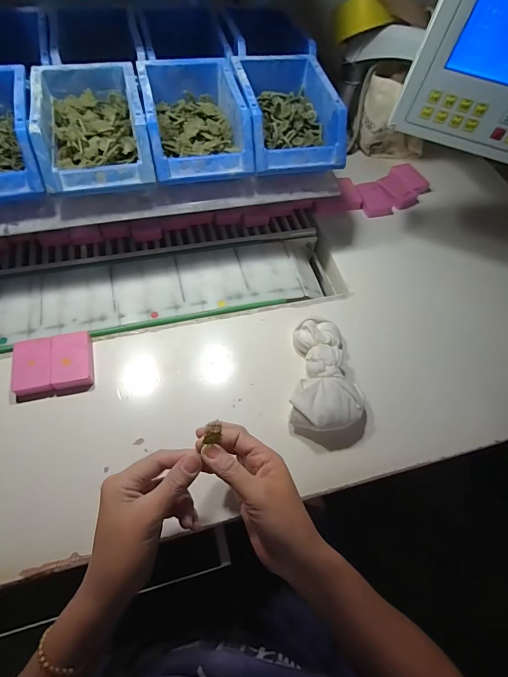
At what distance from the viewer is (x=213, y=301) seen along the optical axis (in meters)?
0.50

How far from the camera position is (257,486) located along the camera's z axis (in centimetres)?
27.7

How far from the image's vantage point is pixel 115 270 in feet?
1.70

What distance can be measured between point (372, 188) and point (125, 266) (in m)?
0.46

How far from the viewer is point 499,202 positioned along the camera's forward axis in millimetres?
695

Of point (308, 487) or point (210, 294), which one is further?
point (210, 294)

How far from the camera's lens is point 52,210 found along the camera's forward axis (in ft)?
1.42

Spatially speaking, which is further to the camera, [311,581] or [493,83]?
[493,83]

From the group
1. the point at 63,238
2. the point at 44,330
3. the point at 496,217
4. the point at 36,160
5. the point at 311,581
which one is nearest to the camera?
the point at 311,581

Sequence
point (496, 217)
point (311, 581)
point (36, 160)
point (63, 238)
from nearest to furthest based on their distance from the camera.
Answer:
point (311, 581) < point (36, 160) < point (63, 238) < point (496, 217)

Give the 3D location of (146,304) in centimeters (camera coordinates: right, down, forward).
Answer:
(-15.2, -4.7, 48.7)

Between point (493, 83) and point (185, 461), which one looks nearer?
point (185, 461)

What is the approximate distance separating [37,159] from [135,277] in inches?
6.99

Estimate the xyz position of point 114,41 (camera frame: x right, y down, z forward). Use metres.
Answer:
(-0.247, -0.525, 0.628)

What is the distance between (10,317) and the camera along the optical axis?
0.46m

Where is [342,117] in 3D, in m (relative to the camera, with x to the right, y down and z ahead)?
(0.112, -0.281, 0.457)

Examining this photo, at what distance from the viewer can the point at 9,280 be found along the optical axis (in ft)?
1.62

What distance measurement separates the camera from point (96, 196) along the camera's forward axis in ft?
1.45

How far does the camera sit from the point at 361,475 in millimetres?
406

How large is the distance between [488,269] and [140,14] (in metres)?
0.69

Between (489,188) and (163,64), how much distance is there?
64.8 cm

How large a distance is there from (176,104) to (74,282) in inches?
11.30

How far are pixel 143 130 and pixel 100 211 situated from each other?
0.11 metres
